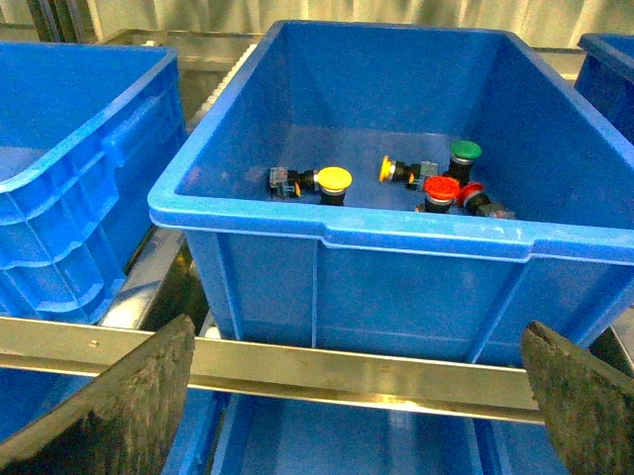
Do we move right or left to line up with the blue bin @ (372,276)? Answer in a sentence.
That's right.
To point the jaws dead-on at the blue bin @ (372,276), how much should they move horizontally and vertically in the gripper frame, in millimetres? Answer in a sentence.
Move the gripper 31 mm to the right and 86 mm down.
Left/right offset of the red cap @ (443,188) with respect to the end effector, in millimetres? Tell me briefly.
About 149 mm to the right.
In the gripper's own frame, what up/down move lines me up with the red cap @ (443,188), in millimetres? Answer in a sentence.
In gripper coordinates, the vertical correction needed to align with the red cap @ (443,188) is 115 mm down.
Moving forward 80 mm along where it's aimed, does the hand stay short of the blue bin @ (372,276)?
yes
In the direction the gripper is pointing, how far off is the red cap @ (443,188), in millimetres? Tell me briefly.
Around 376 mm forward.
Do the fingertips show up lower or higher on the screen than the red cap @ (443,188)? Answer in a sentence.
The fingertips are lower in the shot.
